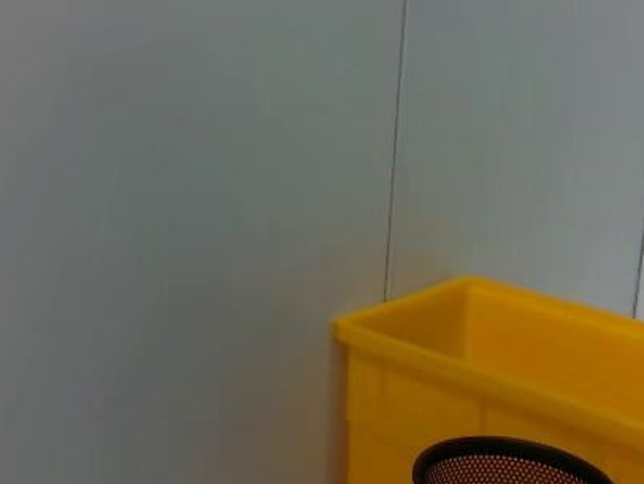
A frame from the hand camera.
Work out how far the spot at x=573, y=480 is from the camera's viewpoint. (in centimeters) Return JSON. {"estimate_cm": 43.4}
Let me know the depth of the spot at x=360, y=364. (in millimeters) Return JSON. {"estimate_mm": 536}
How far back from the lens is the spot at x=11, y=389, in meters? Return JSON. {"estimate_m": 0.379}
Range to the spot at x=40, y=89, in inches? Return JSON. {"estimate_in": 14.1}
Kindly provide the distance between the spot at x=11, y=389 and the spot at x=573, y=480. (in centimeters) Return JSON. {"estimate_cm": 24.1}
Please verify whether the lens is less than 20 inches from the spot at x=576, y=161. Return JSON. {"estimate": false}
